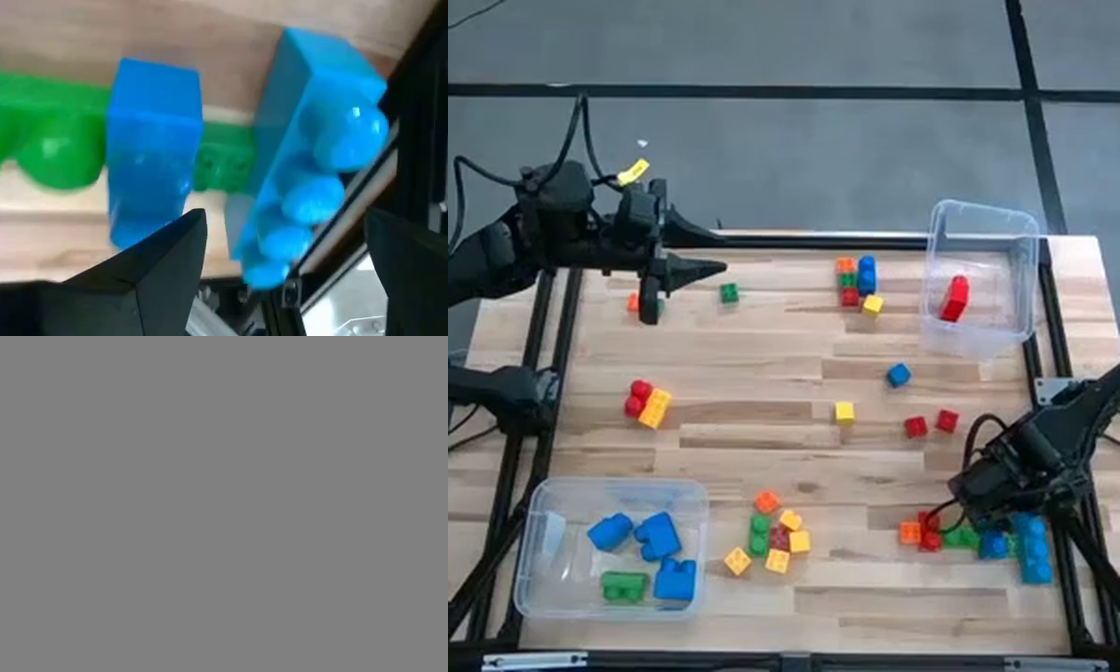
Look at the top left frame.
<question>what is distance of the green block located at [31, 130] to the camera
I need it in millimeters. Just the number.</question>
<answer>104</answer>
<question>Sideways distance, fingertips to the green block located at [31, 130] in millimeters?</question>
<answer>90 left</answer>
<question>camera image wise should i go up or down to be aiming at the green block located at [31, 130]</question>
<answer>up</answer>
